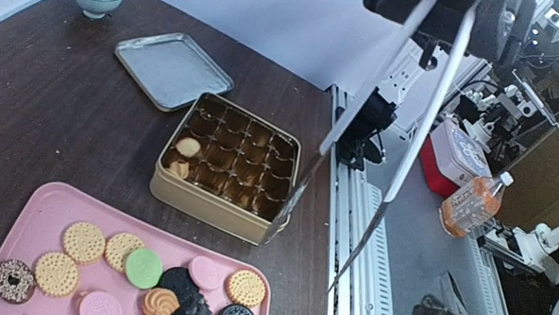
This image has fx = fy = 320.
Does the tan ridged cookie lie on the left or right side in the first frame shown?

left

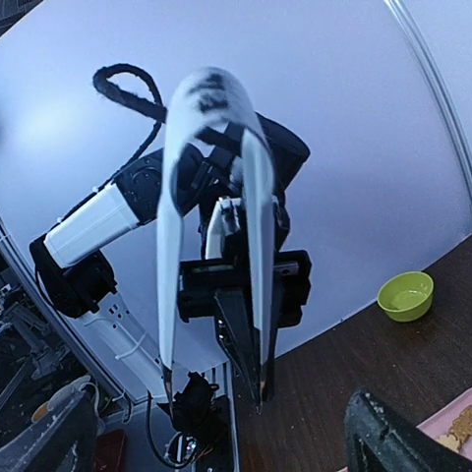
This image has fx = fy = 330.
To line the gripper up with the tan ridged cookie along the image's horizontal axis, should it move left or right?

right

